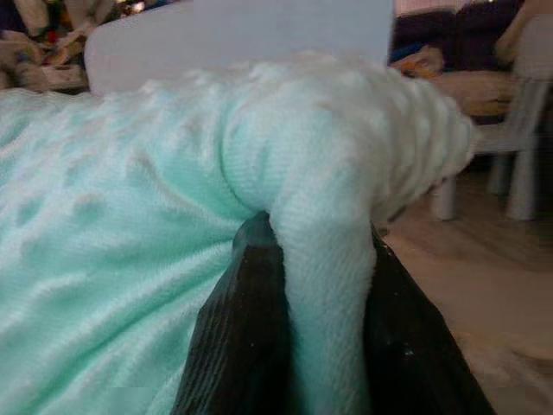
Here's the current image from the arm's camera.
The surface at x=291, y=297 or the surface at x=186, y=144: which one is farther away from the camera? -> Looks like the surface at x=186, y=144.
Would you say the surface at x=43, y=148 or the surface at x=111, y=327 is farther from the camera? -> The surface at x=43, y=148.
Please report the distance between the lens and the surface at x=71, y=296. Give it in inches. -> About 3.7 inches.
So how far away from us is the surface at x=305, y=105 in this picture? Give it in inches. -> It's roughly 3.2 inches from the lens.
